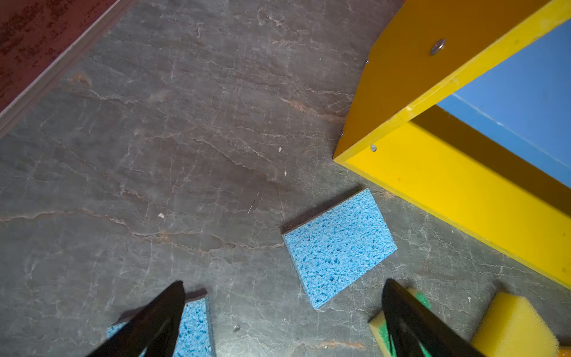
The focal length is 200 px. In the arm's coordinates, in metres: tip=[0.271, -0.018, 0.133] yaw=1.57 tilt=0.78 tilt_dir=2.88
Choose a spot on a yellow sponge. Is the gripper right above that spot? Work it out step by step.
Yellow sponge: pixel (514, 332)
Spot straight below the gripper: (254, 261)
Offset right in the image ≈ 0.304 m
Offset up in the image ≈ -0.079 m
Image right, in the arm's axes = (cos(yaw), sin(yaw)) = (cos(1.57), sin(1.57)) = (0.001, 1.000)
Image up, in the arm's axes = (-sin(yaw), cos(yaw)) = (-1.000, 0.001)
Move = offset right × image right + offset up × image up = 0.304 × (0.001, 1.000) + (-0.079) × (-1.000, 0.001) = (0.079, 0.304) m
Goal = tip + move = (0.271, -0.018) + (0.079, 0.304) = (0.350, 0.286) m
Distance to move = √(0.079² + 0.304²) = 0.314 m
Lined up (within 0.02 m)? 0.314 ≥ 0.02, so no
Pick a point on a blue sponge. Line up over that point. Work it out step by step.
Blue sponge: pixel (343, 242)
Spot straight below the gripper: (254, 261)
Offset right in the image ≈ 0.097 m
Offset up in the image ≈ 0.018 m
Image right, in the arm's axes = (cos(yaw), sin(yaw)) = (cos(1.57), sin(1.57)) = (0.001, 1.000)
Image up, in the arm's axes = (-sin(yaw), cos(yaw)) = (-1.000, 0.001)
Move = offset right × image right + offset up × image up = 0.097 × (0.001, 1.000) + 0.018 × (-1.000, 0.001) = (-0.018, 0.097) m
Goal = tip + move = (0.271, -0.018) + (-0.018, 0.097) = (0.253, 0.079) m
Distance to move = √((-0.018)² + 0.097²) = 0.099 m
Lined up before the move (within 0.02 m)? 0.099 ≥ 0.02, so no
